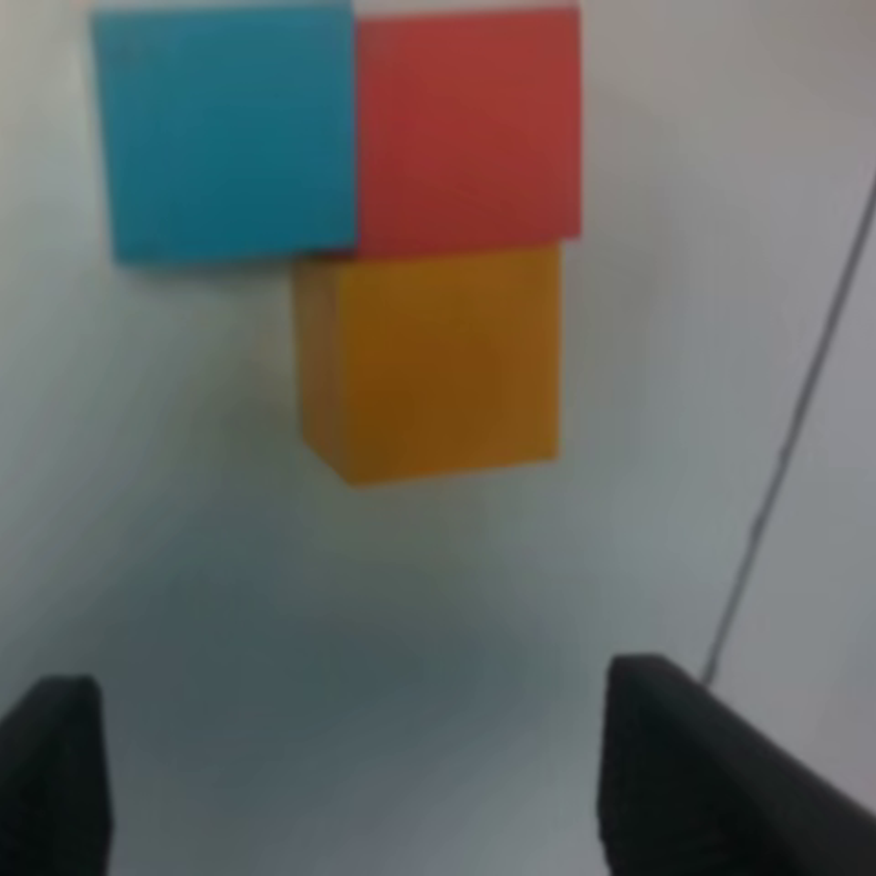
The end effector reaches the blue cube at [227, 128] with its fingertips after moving 0.015 m to the left, 0.054 m up and 0.075 m forward.
